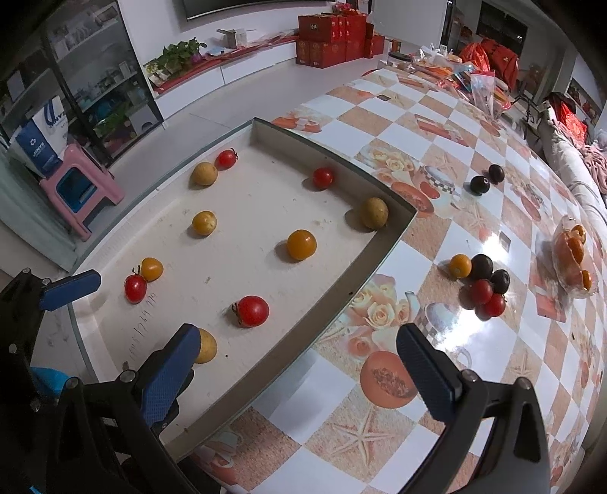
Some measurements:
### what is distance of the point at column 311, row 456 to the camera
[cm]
12.4 cm

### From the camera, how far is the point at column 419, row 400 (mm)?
140 mm

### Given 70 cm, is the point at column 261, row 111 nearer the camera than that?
no

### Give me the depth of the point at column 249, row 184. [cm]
22.8 cm

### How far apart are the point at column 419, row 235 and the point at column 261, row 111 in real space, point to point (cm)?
142.7 cm

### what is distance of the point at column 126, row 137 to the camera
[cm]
108.2 cm

